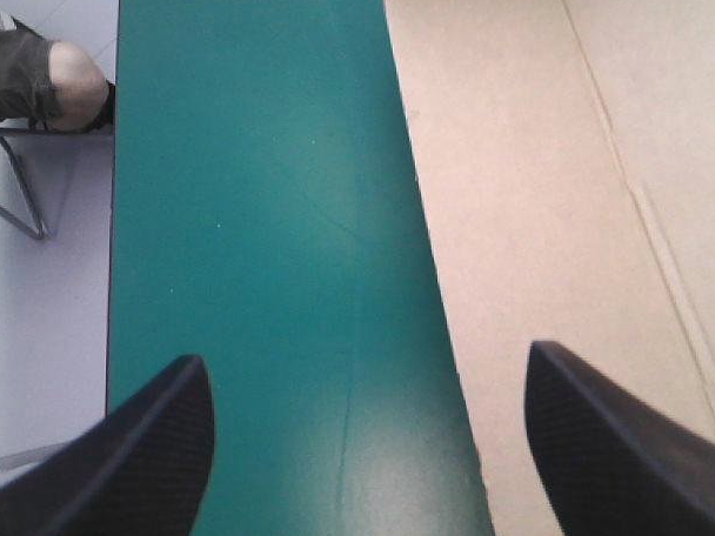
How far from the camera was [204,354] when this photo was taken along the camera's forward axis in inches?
13.34

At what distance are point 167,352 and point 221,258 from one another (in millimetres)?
64

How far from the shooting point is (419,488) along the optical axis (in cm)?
27.3

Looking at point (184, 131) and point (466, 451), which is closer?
point (466, 451)

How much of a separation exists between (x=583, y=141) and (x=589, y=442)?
221mm

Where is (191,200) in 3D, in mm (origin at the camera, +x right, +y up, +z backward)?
(-107, 44, -374)

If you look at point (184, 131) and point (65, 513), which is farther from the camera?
point (184, 131)

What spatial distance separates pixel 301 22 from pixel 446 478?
0.290 metres

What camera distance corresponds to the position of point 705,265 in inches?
9.83

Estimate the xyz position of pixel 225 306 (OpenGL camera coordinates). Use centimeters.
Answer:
(-7.7, -2.2, -34.2)

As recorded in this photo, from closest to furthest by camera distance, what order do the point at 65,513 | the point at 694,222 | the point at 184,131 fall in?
the point at 65,513
the point at 694,222
the point at 184,131

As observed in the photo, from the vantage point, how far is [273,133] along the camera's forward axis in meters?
0.362

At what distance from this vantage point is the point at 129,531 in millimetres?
84

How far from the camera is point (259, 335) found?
32.7 centimetres

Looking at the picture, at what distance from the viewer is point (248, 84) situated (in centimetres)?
38.2

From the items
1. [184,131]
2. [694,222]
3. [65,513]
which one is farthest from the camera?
[184,131]

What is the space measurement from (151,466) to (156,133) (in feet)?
1.156

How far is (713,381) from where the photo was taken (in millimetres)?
238

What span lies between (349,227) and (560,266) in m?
0.114

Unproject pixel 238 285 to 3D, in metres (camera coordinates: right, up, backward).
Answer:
(-0.070, -0.010, -0.341)

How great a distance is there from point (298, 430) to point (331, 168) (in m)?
0.146

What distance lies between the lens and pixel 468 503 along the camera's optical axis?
0.263 metres
